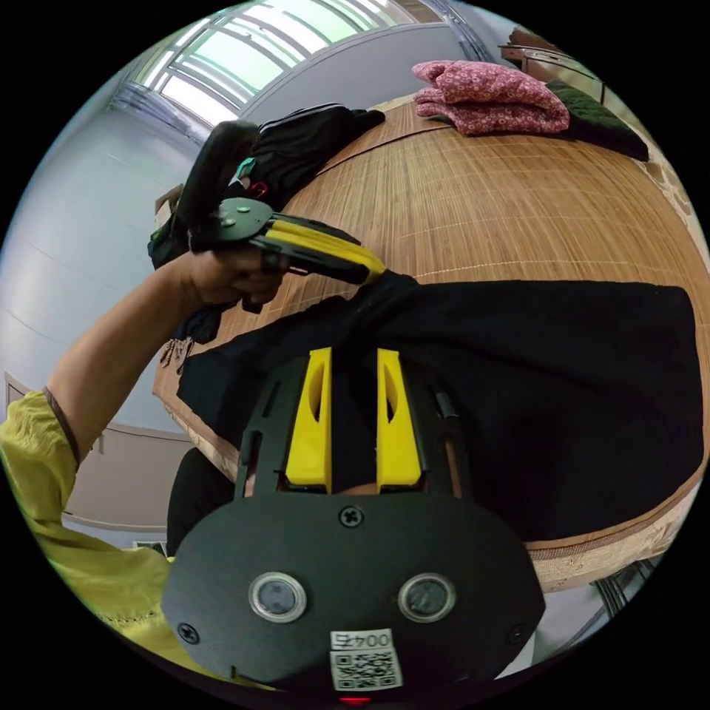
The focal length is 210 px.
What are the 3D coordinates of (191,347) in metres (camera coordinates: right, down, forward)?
(-0.723, -0.060, 0.734)

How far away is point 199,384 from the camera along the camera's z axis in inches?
20.65

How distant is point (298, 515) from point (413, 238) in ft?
1.16

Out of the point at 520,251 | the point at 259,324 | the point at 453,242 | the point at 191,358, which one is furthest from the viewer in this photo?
the point at 191,358

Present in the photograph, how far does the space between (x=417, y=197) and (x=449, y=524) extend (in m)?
0.45

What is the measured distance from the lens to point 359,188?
1.375 feet

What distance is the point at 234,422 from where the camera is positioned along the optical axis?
352mm

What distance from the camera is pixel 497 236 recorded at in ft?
0.70

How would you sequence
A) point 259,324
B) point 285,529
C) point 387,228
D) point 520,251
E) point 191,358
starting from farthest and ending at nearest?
1. point 191,358
2. point 259,324
3. point 387,228
4. point 520,251
5. point 285,529

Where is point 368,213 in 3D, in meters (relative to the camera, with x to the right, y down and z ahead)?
(0.025, -0.307, 0.365)

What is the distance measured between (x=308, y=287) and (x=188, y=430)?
635 mm

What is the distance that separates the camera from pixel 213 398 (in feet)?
1.44

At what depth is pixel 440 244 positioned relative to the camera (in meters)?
0.26

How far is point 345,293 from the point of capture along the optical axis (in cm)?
32.3

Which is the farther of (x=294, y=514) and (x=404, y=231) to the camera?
(x=404, y=231)

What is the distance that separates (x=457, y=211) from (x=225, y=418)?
1.924ft

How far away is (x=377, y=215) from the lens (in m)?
0.35

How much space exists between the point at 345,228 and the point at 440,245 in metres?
0.22

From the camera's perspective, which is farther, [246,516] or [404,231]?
[404,231]

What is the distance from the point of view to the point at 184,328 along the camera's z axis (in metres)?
0.68

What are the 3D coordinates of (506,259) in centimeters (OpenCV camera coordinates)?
(19.1, -12.9, 20.1)

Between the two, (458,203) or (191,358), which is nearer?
(458,203)

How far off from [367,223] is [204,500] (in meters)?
0.81
